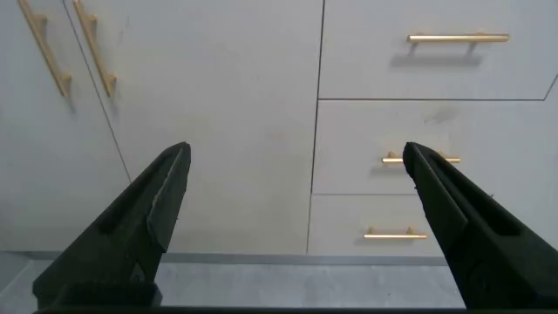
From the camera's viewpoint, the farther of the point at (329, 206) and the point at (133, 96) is the point at (329, 206).
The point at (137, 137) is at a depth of 0.623 m.
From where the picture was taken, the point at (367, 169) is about 0.636 m away.
